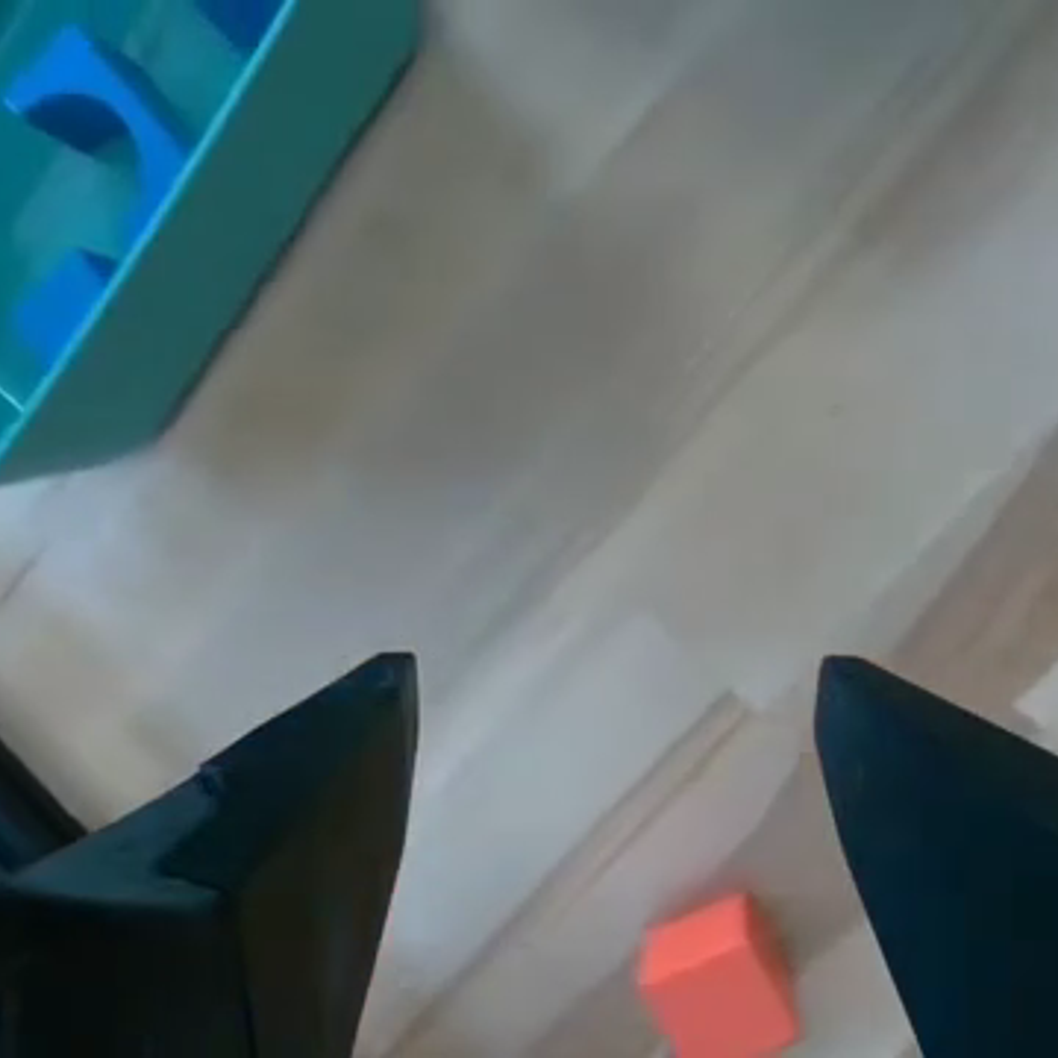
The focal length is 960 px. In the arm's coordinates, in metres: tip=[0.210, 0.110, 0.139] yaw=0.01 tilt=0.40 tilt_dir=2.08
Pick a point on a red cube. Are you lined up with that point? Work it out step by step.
Red cube: at (712, 977)
Going straight down, the gripper lands at: (699, 607)
Error right in the image ≈ 0.004 m
Error up in the image ≈ -0.092 m
Image right, in the arm's axes = (cos(yaw), sin(yaw)) = (cos(0.01), sin(0.01)) = (1.000, 0.010)
Image up, in the arm's axes = (-sin(yaw), cos(yaw)) = (-0.010, 1.000)
Move = error right × image right + error up × image up = 0.004 × (1.000, 0.010) + (-0.092) × (-0.010, 1.000) = (0.005, -0.092) m
Goal = tip + move = (0.210, 0.110) + (0.005, -0.092) = (0.215, 0.018) m
Length of the move = √(0.005² + (-0.092)²) = 0.092 m
Lined up (within 0.02 m)? 0.092 ≥ 0.02, so no
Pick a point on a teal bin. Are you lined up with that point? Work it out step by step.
Teal bin: at (13, 268)
Going straight down, the gripper lands at: (699, 607)
Error right in the image ≈ -0.209 m
Error up in the image ≈ 0.103 m
Image right, in the arm's axes = (cos(yaw), sin(yaw)) = (cos(0.01), sin(0.01)) = (1.000, 0.010)
Image up, in the arm's axes = (-sin(yaw), cos(yaw)) = (-0.010, 1.000)
Move = error right × image right + error up × image up = -0.209 × (1.000, 0.010) + 0.103 × (-0.010, 1.000) = (-0.210, 0.101) m
Goal = tip + move = (0.210, 0.110) + (-0.210, 0.101) = (0.000, 0.211) m
Length of the move = √((-0.210)² + 0.101²) = 0.233 m
Lined up (within 0.02 m)? 0.233 ≥ 0.02, so no
